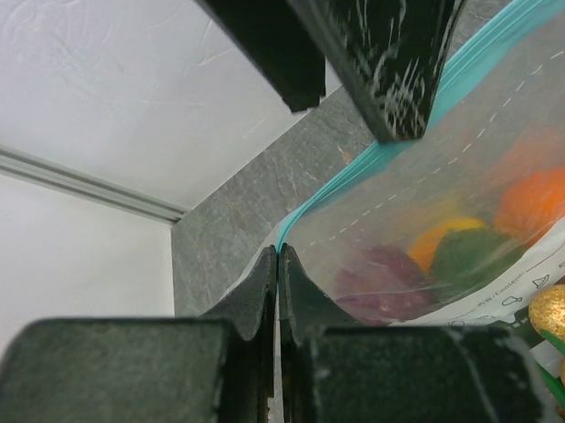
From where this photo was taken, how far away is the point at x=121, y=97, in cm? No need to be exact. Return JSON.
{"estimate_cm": 48}
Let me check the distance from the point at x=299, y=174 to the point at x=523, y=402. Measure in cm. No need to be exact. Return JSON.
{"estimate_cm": 46}
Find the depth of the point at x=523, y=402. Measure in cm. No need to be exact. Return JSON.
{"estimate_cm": 3}
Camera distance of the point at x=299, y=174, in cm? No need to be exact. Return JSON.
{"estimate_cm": 48}
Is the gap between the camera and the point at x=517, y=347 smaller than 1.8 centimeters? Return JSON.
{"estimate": false}
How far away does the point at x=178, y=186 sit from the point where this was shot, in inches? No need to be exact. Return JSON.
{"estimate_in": 26}
